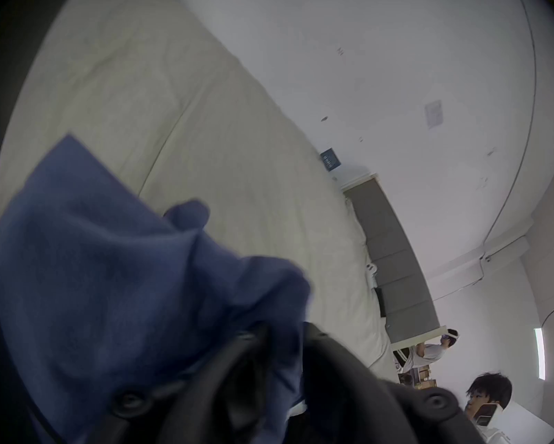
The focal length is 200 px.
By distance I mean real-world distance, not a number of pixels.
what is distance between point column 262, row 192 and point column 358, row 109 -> roughly 110.6 cm
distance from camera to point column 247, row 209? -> roughly 27.0 cm
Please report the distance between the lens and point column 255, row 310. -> roughly 10.4 cm
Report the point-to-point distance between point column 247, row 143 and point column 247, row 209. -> roughly 15.7 cm
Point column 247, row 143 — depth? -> roughly 35.4 cm
